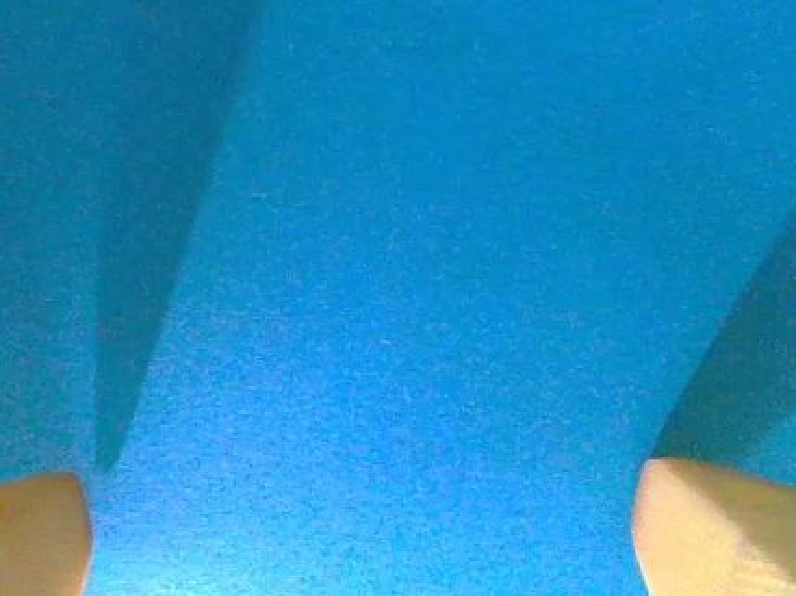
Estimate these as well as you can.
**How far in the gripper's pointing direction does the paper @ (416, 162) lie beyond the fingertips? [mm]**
6 millimeters

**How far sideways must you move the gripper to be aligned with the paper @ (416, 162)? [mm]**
right: 6 millimeters

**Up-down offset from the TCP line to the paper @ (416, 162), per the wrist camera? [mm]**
up: 44 millimeters

